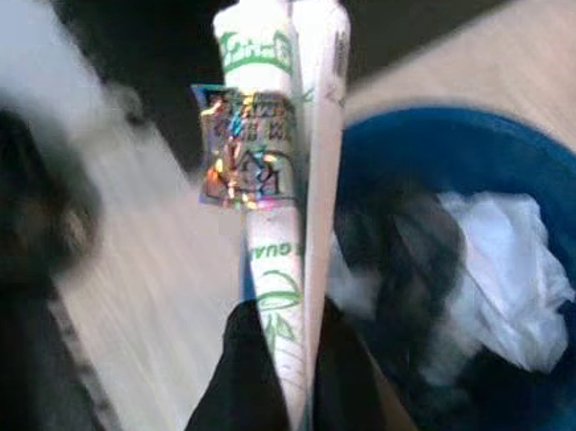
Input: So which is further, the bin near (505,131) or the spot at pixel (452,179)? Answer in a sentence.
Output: The spot at pixel (452,179) is more distant.
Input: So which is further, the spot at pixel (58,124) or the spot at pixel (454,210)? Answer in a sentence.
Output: The spot at pixel (58,124) is more distant.
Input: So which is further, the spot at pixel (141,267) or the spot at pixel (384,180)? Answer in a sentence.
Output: The spot at pixel (141,267) is more distant.
